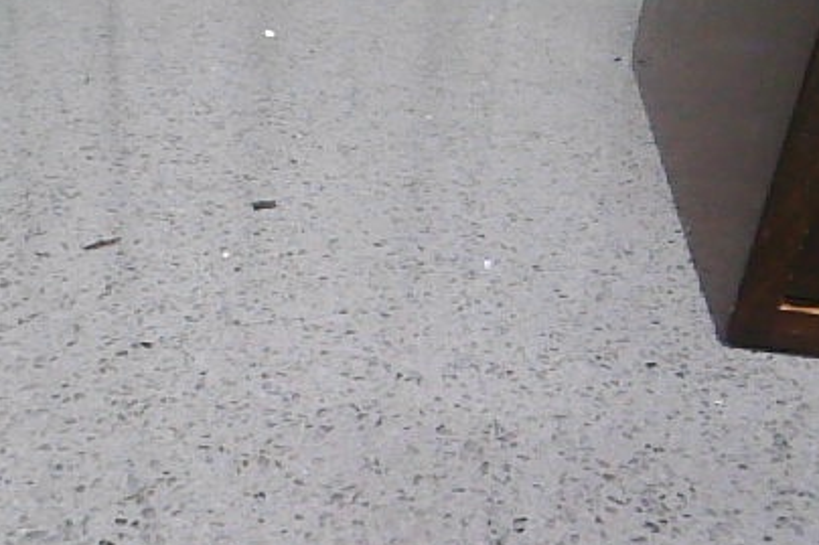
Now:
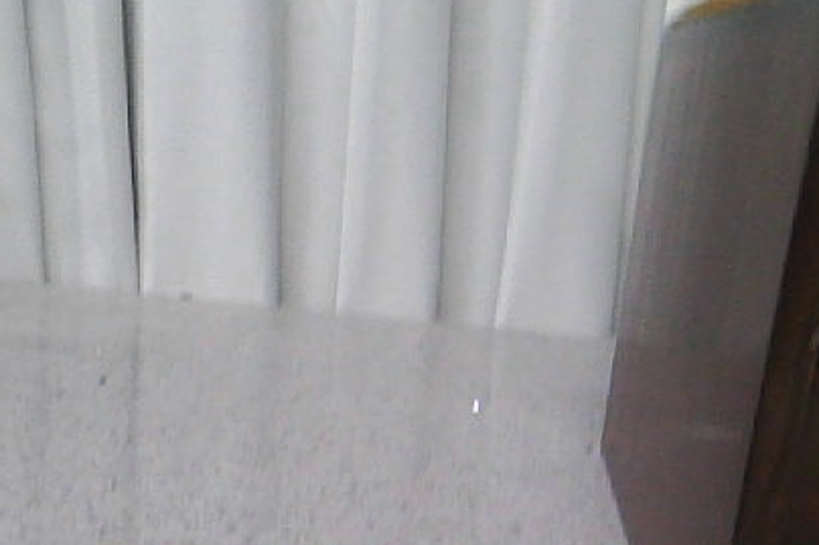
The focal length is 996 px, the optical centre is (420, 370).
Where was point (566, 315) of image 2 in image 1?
out of view
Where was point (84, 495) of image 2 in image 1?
[54, 87]
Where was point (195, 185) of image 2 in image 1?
out of view
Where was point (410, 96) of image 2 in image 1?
out of view
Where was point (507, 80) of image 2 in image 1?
out of view
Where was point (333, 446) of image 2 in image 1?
[332, 51]
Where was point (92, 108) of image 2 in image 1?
out of view
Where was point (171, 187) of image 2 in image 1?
out of view
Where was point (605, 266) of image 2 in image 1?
out of view
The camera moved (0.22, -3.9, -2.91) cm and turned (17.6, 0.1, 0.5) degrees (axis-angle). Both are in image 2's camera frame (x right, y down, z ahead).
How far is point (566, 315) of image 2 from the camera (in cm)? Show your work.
Match in image 1: out of view, so can't triangulate
Depth by eye ≈ 76.1 cm
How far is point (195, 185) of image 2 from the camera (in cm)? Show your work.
Match in image 1: out of view, so can't triangulate
Depth by eye ≈ 74.4 cm
